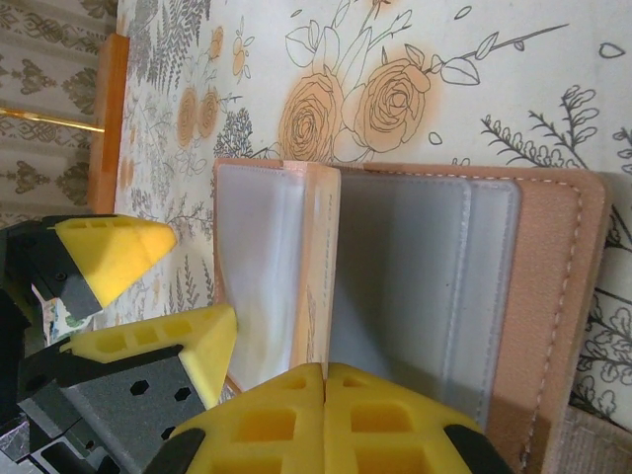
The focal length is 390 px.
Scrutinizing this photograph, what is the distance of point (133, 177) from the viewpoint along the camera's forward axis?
1.255 feet

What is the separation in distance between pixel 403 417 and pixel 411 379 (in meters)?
0.024

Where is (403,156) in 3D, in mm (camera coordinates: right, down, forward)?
(23, -22, 105)

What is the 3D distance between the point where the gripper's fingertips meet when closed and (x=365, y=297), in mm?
25

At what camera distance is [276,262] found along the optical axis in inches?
5.66

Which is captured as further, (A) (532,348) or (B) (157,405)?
(B) (157,405)

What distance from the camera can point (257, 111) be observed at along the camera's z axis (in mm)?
175

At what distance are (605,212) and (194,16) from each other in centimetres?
27.1

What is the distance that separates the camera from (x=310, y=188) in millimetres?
123

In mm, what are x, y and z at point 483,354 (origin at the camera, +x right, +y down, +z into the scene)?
(34, 24, 79)

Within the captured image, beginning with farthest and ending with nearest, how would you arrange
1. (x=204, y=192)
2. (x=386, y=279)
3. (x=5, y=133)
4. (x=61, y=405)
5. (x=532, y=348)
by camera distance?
(x=5, y=133)
(x=204, y=192)
(x=61, y=405)
(x=386, y=279)
(x=532, y=348)

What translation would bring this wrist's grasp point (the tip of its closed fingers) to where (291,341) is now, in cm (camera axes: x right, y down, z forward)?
(-1.1, 0.1, 4.1)

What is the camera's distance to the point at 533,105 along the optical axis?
7.7 centimetres

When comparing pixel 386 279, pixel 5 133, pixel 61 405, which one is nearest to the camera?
pixel 386 279

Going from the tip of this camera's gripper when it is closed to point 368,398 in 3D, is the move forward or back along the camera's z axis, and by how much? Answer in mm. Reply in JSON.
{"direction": "back", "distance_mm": 21}

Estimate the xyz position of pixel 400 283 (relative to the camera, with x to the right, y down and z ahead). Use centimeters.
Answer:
(2.0, 1.2, 9.7)

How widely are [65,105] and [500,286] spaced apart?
0.680 m

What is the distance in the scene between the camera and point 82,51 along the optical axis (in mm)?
572

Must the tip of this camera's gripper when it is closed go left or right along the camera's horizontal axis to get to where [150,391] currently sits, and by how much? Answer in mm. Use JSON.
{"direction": "left", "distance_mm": 60}

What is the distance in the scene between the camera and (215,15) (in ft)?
0.729

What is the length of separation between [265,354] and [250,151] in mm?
90

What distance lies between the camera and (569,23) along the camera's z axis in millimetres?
73

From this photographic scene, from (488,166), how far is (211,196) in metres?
0.163

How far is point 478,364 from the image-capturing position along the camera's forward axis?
8.0 centimetres

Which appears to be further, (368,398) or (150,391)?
(150,391)

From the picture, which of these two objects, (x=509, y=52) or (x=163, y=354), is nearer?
(x=509, y=52)

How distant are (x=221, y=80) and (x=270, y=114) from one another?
64 mm
